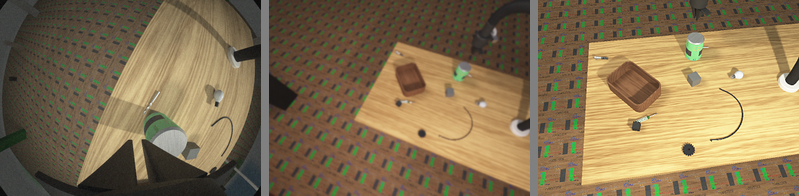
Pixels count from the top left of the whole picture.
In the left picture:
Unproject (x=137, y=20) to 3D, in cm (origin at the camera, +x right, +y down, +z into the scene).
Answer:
(9.4, -102.3, 100.1)

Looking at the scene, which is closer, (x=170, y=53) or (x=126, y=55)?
(x=170, y=53)

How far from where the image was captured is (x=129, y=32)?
1.024m

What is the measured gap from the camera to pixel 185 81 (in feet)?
0.785

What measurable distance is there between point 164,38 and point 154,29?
0.122ft

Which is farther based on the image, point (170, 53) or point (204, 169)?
point (204, 169)

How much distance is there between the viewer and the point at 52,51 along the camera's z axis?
1.070 metres

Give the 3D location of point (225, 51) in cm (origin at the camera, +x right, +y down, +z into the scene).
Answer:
(37.0, -18.1, 22.0)

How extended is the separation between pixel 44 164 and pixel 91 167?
102.61 inches

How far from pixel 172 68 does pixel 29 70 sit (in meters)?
2.274

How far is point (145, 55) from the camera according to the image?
237mm

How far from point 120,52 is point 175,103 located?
1.001 metres

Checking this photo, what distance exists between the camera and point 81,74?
109.1 centimetres

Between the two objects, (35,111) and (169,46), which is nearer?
(169,46)

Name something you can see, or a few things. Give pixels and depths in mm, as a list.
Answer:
- bulb (218, 97): 211 mm
- gear (213, 170): 260 mm
- block (191, 151): 216 mm
- can (164, 133): 141 mm

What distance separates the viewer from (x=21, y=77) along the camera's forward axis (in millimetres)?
1132

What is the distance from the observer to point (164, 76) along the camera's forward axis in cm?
24.0

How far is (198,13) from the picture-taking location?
0.689 feet
